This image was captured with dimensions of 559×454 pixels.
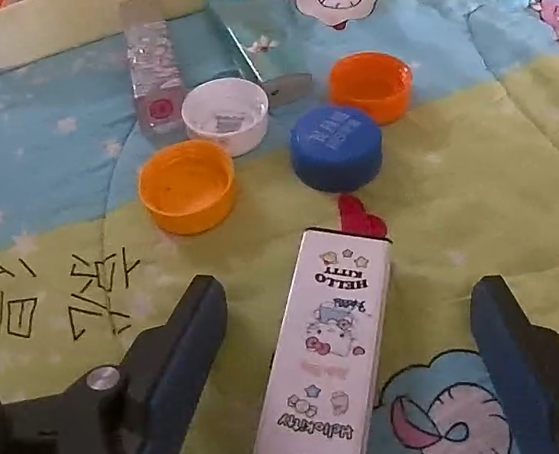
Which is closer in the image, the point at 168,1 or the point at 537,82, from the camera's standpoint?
the point at 537,82

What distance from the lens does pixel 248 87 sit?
0.533 feet

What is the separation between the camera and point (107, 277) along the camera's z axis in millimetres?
134

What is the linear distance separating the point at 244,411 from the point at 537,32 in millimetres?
211

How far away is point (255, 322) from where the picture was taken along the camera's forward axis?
124mm

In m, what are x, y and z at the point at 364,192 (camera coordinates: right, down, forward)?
(0.027, -0.011, 0.146)

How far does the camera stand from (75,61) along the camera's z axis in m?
0.199

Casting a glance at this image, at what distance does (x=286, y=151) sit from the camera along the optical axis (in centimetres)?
15.8

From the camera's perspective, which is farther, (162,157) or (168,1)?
(168,1)

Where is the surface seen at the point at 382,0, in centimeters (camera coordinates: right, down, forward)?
(4.9, -11.2, 20.9)

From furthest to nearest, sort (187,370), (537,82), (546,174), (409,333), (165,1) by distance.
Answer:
(165,1)
(537,82)
(546,174)
(409,333)
(187,370)

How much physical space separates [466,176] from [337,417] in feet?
0.294

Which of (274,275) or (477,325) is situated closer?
(477,325)

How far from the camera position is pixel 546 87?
0.166 m

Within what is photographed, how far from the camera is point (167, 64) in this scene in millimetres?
164

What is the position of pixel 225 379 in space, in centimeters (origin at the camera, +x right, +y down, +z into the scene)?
(-1.5, 3.9, 11.5)

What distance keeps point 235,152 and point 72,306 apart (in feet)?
0.239

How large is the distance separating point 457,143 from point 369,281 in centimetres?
6.8

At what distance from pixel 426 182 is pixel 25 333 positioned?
0.134m

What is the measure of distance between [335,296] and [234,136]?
0.064 metres

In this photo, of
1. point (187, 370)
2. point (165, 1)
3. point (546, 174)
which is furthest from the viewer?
point (165, 1)

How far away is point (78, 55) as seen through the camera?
0.659ft

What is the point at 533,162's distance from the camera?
0.145 m
